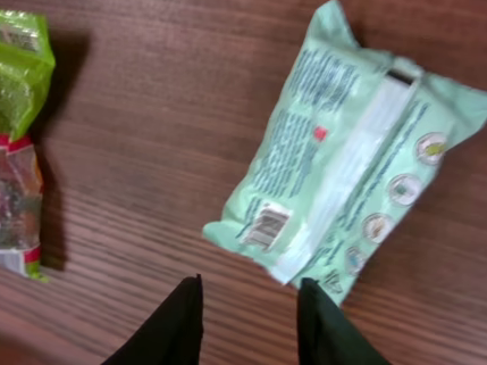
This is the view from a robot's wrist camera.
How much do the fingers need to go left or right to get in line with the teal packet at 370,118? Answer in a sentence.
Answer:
For the fingers to line up with the teal packet at 370,118, the hand should shift 46 millimetres right.
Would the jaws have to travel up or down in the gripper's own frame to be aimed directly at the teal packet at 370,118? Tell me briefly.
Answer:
Shift up.
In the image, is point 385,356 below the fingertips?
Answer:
Yes.
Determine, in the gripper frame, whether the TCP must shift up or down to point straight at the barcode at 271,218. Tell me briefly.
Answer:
It's down in the gripper's frame.
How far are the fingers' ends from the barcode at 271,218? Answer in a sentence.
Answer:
Right now, the barcode at 271,218 is 73 millimetres from the gripper tips.
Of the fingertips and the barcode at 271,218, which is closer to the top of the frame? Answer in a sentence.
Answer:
The barcode at 271,218 is closer to the top edge than the fingertips.
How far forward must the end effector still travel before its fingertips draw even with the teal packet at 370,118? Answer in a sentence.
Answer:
In the pointing direction, the distance still to close between the jaws and the teal packet at 370,118 is 63 millimetres.
